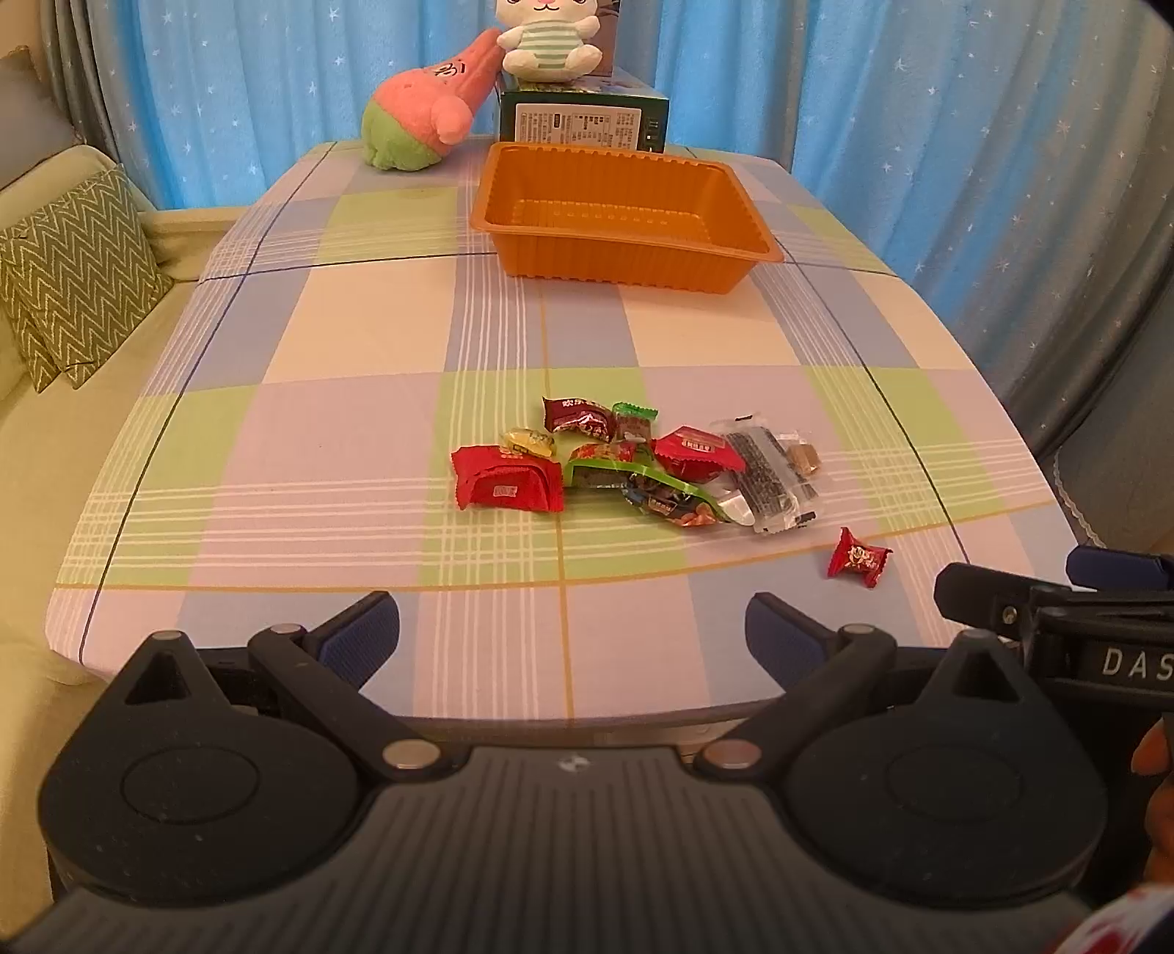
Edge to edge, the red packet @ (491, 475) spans 3.2 cm.
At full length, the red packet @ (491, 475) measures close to 6.0 cm.
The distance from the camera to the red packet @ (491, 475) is 30.3 cm.
